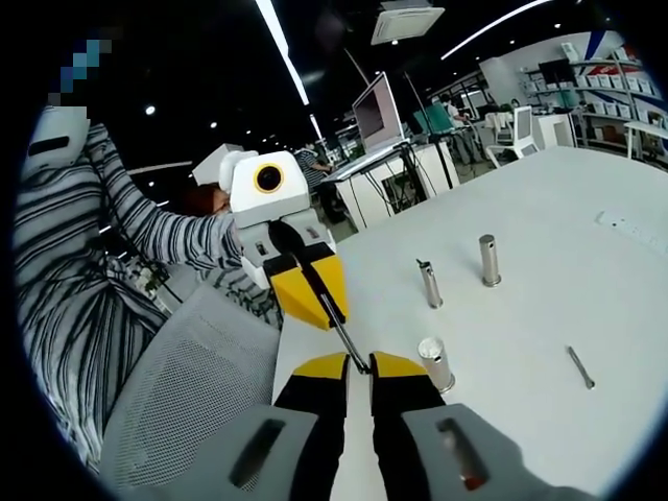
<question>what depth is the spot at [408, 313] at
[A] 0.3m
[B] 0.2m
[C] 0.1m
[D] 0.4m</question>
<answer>A</answer>
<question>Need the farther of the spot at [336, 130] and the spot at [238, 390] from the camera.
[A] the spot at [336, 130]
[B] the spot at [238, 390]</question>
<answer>A</answer>
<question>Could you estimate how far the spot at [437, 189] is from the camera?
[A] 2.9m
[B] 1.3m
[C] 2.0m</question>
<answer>C</answer>
